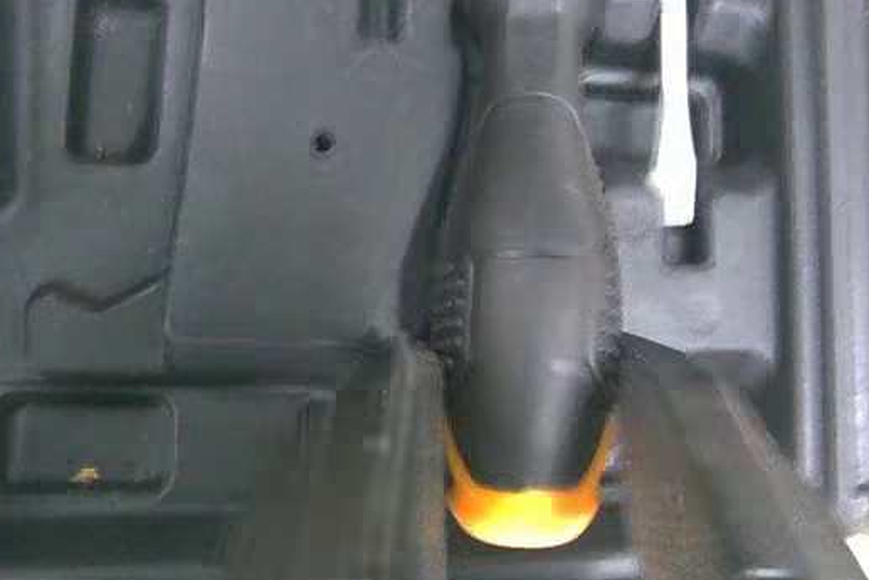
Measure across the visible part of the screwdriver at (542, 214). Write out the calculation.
Actual size ≈ 2.2 cm
Edges: (449, 206), (608, 220)
Size in the image = √((608 - 449)² + (220 - 206)²) = 160 px
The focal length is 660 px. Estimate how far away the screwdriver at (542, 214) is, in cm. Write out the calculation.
Distance from the camera = focal length · actual size / size in the image = 660 · 2.2 / 160 = 9.1 cm
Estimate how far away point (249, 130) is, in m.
0.10
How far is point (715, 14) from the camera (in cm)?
11.6
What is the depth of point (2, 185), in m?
0.10
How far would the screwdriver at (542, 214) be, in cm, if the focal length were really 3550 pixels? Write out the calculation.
Distance from the camera = focal length · actual size / size in the image = 3550 · 2.2 / 160 = 48.8 cm
